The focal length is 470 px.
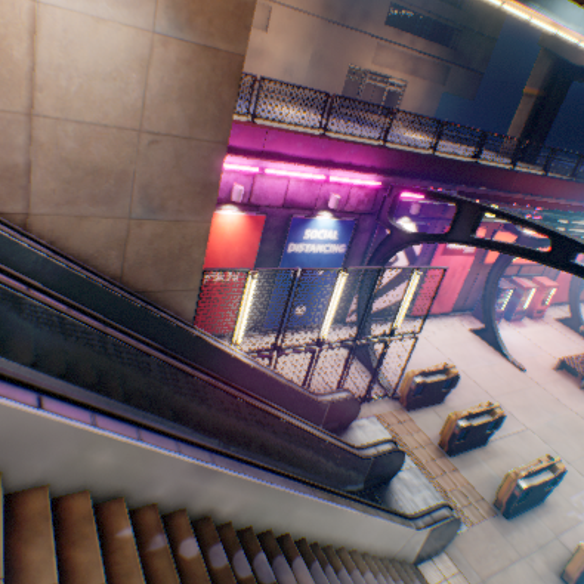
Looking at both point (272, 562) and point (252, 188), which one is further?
point (252, 188)

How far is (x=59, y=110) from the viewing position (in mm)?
6824

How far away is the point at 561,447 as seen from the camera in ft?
51.2

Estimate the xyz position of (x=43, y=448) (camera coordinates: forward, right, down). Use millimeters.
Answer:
(4363, -2158, 1344)

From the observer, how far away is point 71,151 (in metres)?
7.20

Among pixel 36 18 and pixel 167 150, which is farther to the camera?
pixel 167 150

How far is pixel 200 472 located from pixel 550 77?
35.5 m

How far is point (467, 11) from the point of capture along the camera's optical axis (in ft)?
125

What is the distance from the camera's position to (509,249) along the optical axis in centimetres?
1176

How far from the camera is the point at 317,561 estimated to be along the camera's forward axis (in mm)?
7280

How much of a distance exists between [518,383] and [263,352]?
11763 millimetres

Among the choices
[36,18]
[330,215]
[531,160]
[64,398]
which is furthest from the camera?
[531,160]

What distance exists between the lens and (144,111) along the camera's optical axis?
289 inches

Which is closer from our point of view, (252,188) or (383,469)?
(383,469)

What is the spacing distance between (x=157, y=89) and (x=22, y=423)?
5.29 metres

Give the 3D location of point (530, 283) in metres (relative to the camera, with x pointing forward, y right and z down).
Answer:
(22.97, 11.81, -0.51)

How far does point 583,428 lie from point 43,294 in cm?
1794

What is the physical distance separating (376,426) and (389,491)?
2268mm

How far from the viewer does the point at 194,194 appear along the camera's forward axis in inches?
334

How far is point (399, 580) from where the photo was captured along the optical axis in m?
9.26

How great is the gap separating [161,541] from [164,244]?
5098 millimetres

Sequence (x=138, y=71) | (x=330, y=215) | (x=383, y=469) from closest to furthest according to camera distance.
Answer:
1. (x=138, y=71)
2. (x=383, y=469)
3. (x=330, y=215)

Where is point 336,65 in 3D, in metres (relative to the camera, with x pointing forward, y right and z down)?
(35.09, 3.46, -17.57)
